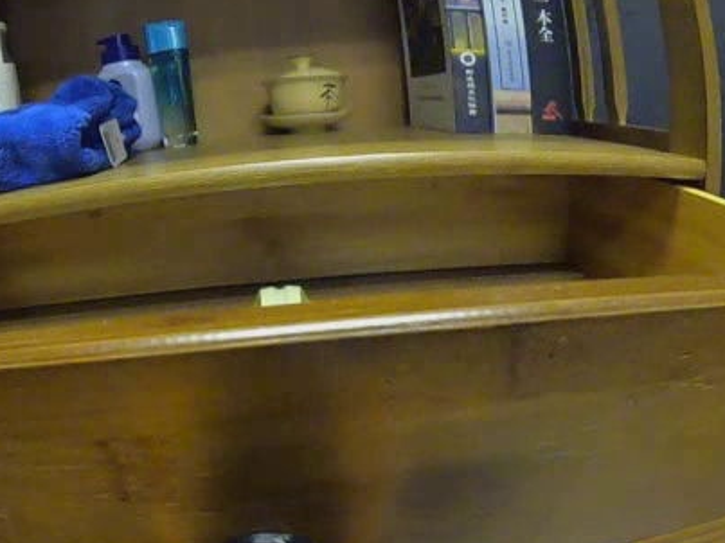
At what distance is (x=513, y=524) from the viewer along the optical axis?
5.14 inches

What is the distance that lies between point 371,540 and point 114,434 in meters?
0.067

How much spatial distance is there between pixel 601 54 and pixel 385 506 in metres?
0.426

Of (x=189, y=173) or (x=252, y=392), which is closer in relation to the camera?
(x=252, y=392)

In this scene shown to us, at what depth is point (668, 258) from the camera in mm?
332

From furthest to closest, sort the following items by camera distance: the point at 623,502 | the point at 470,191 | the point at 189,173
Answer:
the point at 470,191, the point at 189,173, the point at 623,502

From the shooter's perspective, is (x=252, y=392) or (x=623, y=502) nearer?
(x=252, y=392)

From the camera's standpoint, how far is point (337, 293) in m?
0.416

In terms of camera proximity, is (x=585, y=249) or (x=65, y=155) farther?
(x=585, y=249)

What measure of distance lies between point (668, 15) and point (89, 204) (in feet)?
1.217

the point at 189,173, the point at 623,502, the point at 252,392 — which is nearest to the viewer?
the point at 252,392

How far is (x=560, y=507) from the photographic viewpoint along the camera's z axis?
0.131m

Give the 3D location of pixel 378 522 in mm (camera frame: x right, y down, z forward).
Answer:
(5, 65, 124)

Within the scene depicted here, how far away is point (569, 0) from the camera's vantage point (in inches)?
16.77

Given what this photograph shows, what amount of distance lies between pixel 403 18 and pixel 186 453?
59.0cm

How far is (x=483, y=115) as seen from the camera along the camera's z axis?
46.7 centimetres

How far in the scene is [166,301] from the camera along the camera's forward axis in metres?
0.414

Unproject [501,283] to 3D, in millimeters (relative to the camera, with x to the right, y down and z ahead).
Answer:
(103, 7, 431)

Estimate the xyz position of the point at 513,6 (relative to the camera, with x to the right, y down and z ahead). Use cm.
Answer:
(13.2, -25.8, 43.4)

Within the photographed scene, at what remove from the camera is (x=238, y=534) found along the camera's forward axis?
4.70 inches

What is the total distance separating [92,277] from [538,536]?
1.264 ft

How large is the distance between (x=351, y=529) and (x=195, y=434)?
0.046 meters

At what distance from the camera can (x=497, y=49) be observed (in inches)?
17.61
